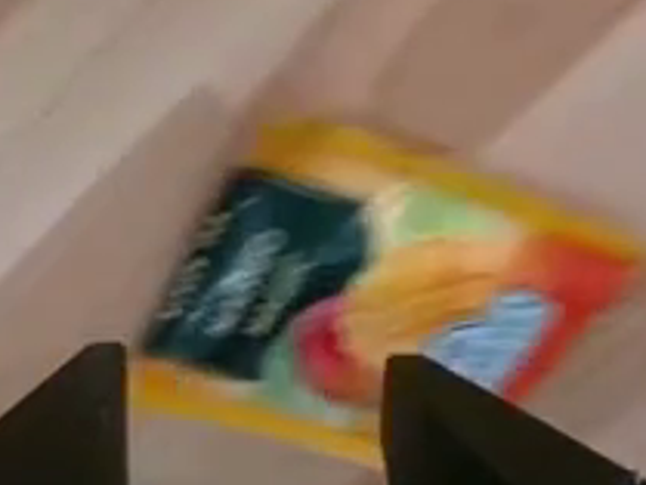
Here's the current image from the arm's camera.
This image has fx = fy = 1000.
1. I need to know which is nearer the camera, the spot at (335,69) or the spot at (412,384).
The spot at (412,384)
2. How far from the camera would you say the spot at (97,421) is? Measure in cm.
Approximately 8 centimetres
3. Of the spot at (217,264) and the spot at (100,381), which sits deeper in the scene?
The spot at (217,264)
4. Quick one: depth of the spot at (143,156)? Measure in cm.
Approximately 17 centimetres
